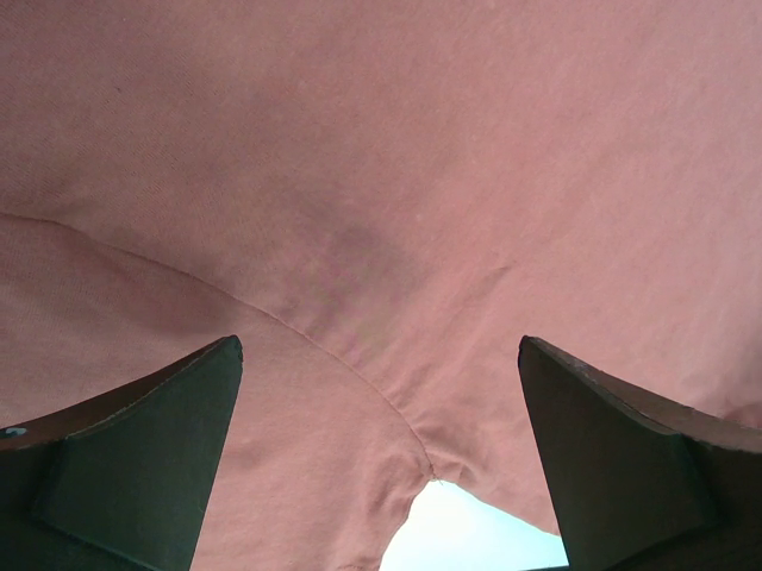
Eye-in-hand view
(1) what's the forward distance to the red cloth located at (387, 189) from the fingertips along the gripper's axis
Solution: 5.0 cm
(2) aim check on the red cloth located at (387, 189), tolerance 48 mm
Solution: yes
